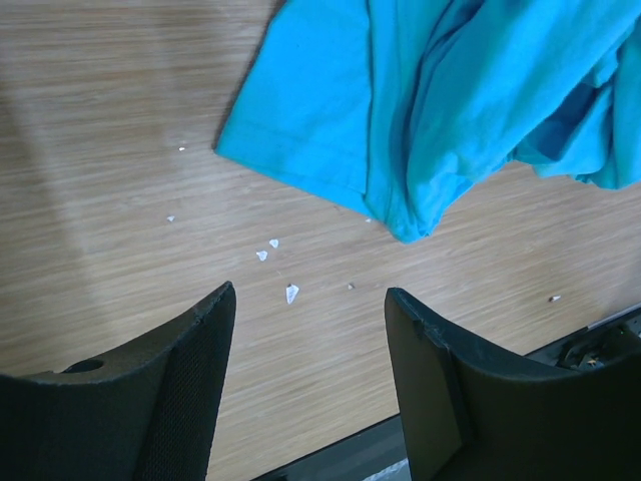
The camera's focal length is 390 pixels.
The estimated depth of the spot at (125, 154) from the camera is 17.8 cm.
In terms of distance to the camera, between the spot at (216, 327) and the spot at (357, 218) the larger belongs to the spot at (357, 218).
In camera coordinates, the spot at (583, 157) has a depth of 24.6 cm.
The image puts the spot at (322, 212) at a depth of 24.3 cm.
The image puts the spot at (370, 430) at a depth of 42.6 cm.
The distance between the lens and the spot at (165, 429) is 7.9 cm.
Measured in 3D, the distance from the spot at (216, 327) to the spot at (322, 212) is 13.4 cm.
